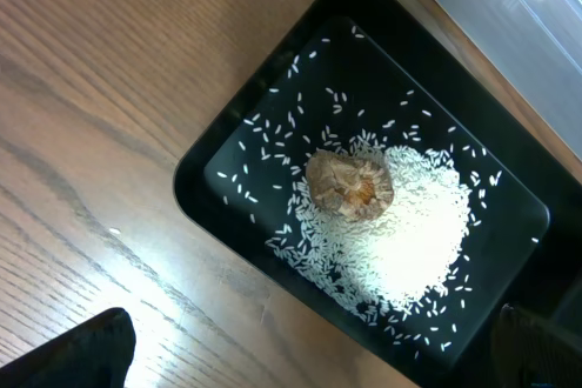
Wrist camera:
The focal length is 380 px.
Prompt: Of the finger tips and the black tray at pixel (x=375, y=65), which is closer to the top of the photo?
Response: the black tray at pixel (x=375, y=65)

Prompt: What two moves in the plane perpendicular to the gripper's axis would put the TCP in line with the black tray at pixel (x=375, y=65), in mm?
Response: 46 millimetres right / 31 millimetres up

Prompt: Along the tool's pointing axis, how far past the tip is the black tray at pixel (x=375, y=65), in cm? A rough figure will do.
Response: 22 centimetres

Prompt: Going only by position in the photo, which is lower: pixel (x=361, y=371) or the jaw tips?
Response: pixel (x=361, y=371)

